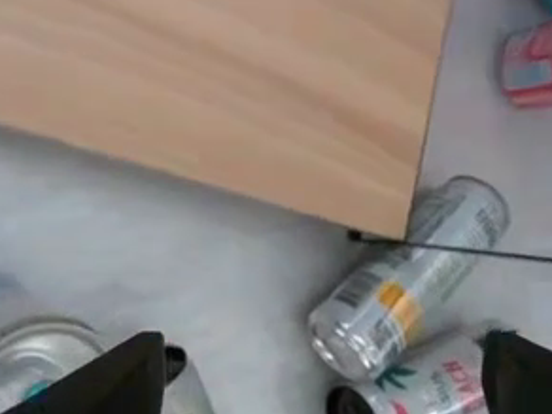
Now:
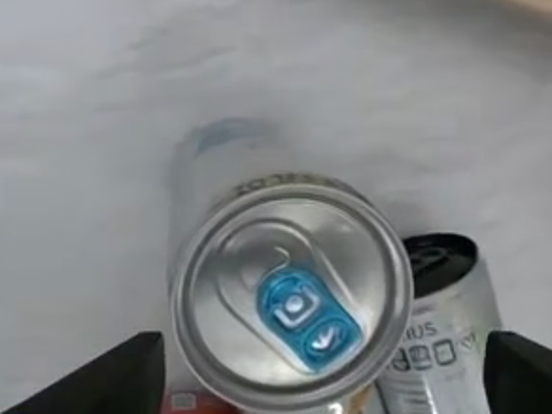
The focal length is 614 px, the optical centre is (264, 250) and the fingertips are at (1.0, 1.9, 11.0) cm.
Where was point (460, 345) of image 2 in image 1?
out of view
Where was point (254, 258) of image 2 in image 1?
[18, 379]
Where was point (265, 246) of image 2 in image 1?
[25, 370]
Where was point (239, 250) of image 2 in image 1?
[6, 375]
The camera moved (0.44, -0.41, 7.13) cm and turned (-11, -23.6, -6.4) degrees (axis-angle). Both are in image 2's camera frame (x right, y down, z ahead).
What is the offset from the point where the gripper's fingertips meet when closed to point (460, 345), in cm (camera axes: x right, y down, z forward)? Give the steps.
Same point in image 1: out of view, so can't triangulate
Depth by eye ≈ 22.8 cm
Right of the camera = (x − centre x) × depth / focal length = (460 − 264) × 22.8 / 614 = 7.3 cm
Down from the camera = (y − centre y) × depth / focal length = (345 − 250) × 22.8 / 614 = 3.5 cm
From the fingertips = (right, down, depth) − fingertips = (7.3, 3.5, 22.8) − (1.0, 1.9, 11.0) = (6.3, 1.6, 11.8) cm
Between the fingers? no
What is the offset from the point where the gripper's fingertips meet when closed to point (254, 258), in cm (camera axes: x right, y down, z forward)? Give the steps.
Same point in image 1: (18, 379)
Lens distortion: too large to triangulate
Depth by eye ≈ 14.3 cm
Right of the camera = (x − centre x) × depth / focal length = (254 − 264) × 14.3 / 614 = -0.2 cm
Down from the camera = (y − centre y) × depth / focal length = (258 − 250) × 14.3 / 614 = 0.2 cm
From the fingertips = (right, down, depth) − fingertips = (-0.2, 0.2, 14.3) − (1.0, 1.9, 11.0) = (-1.2, -1.7, 3.3) cm
Between the fingers? no
